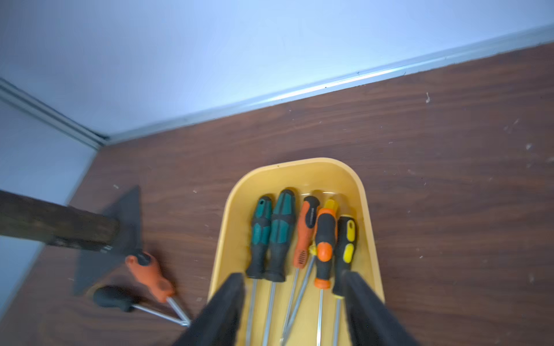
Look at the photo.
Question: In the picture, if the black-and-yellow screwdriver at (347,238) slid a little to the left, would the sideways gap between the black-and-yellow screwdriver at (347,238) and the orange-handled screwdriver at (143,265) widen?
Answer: No

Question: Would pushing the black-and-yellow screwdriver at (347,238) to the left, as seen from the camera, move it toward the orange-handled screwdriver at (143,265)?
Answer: Yes

